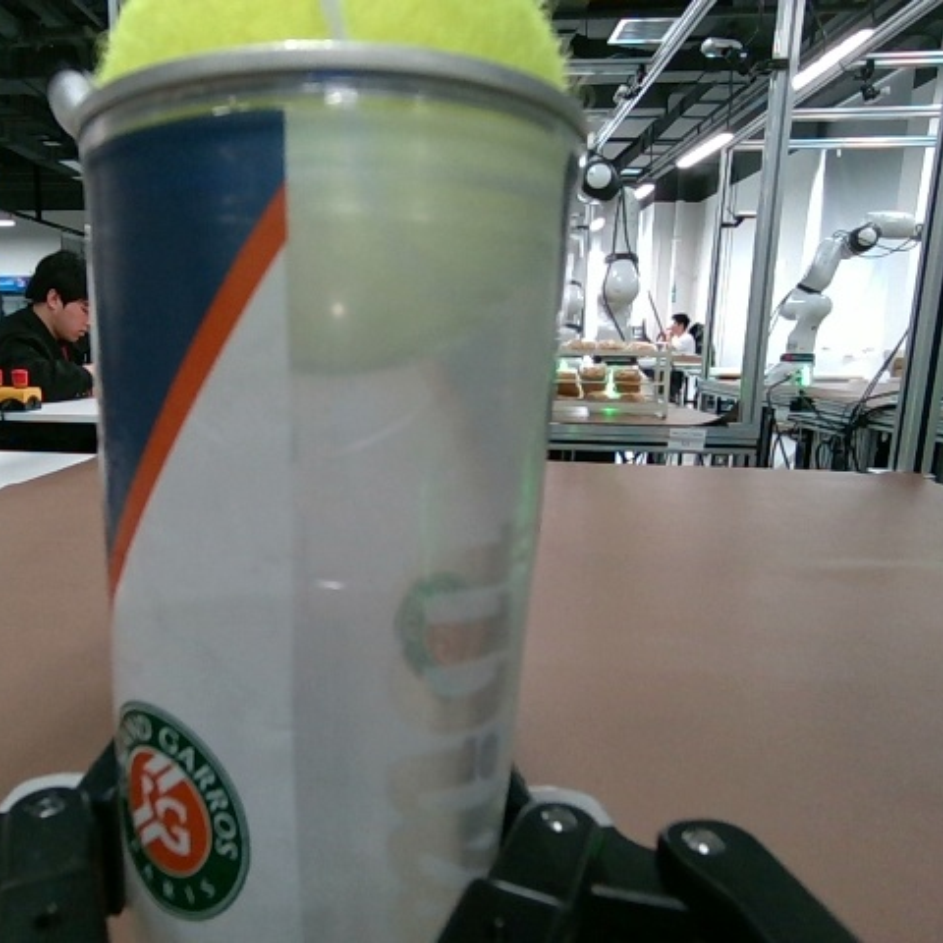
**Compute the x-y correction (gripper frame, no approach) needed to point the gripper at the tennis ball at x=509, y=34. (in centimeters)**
2.6 to the right, then 11.7 up

